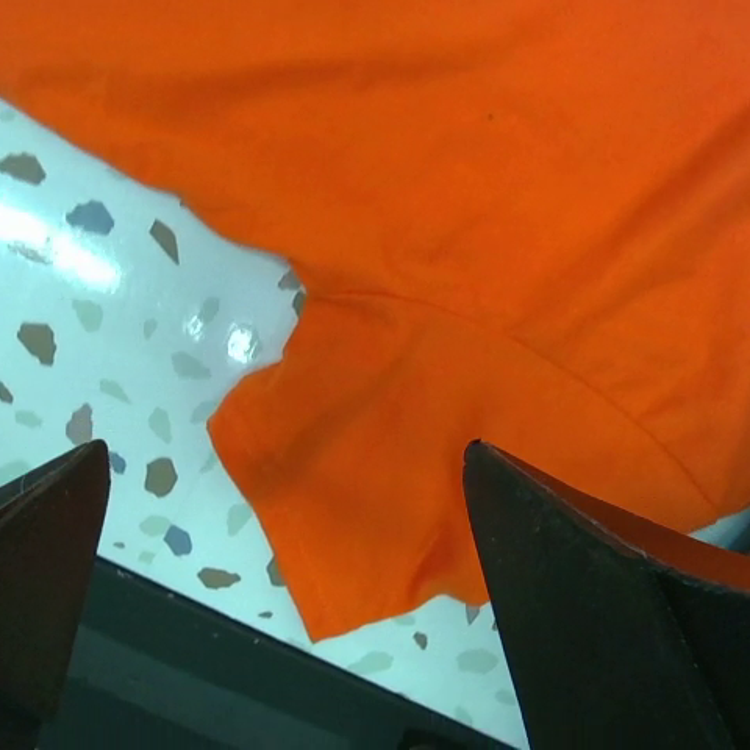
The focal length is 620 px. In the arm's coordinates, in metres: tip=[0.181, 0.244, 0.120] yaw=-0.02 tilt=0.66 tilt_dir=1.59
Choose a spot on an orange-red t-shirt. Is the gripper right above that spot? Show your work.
Orange-red t-shirt: at (516, 196)
Going straight down, the gripper lands at: (295, 373)
Offset right in the picture ~ 0.085 m
Offset up in the picture ~ 0.071 m
Picture right, in the arm's axes = (cos(yaw), sin(yaw)) = (cos(-0.02), sin(-0.02)) = (1.000, -0.020)
Picture up, in the arm's axes = (-sin(yaw), cos(yaw)) = (0.020, 1.000)
Move = offset right * picture right + offset up * picture up = 0.085 * (1.000, -0.020) + 0.071 * (0.020, 1.000) = (0.086, 0.069) m
Target = tip + move = (0.181, 0.244) + (0.086, 0.069) = (0.267, 0.313) m
Distance to move = sqrt(0.086**2 + 0.069**2) = 0.110 m
Lined up (within 0.02 m)? 0.110 >= 0.02, so no
